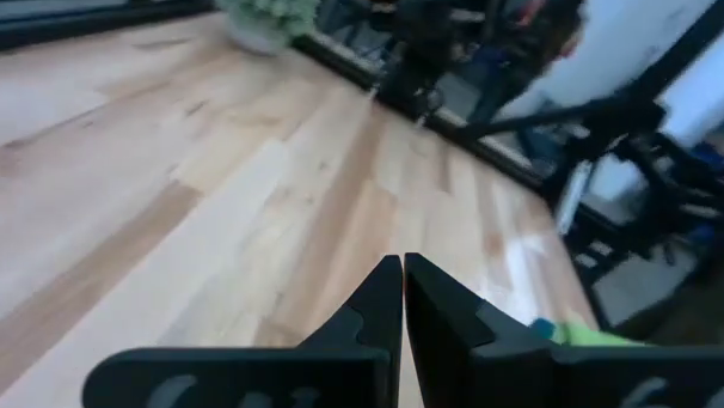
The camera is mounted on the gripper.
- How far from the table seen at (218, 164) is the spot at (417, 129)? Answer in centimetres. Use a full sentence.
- The spot at (417, 129) and the table seen at (218, 164) sit about 43.9 centimeters from each other.
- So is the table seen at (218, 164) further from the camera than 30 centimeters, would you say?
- yes
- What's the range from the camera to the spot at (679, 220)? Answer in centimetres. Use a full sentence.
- Measured from the camera, the spot at (679, 220) is 74.7 centimeters away.
